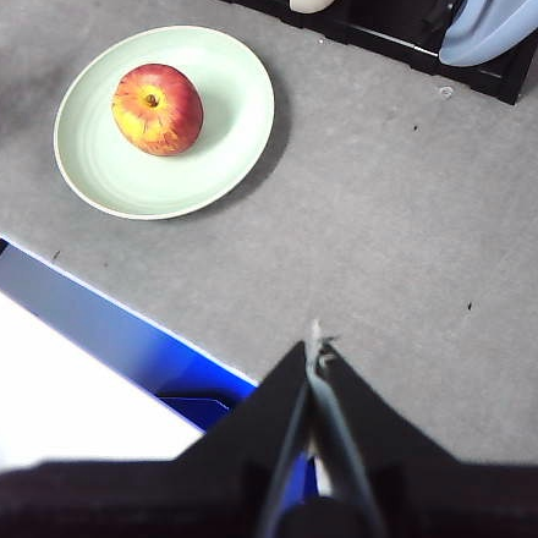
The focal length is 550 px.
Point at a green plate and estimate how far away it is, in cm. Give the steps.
Location: (126, 182)
Opposite edges: (55, 122), (272, 122)
Apparent size = 272 - 55 = 217 px
Physical size ~ 19.3 cm
Depth = focal length * physical size / apparent size = 550 * 19.3 / 217 = 48.9 cm
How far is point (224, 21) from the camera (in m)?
0.549
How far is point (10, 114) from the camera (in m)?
0.534
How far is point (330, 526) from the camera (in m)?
0.066
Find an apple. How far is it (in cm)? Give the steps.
Location: (155, 103)
Opposite edges: (135, 145), (182, 74)
Apparent size = sqrt((182 - 135)**2 + (145 - 74)**2) = 85 px
Physical size ~ 7.0 cm
Depth = focal length * physical size / apparent size = 550 * 7.0 / 85 = 45.3 cm
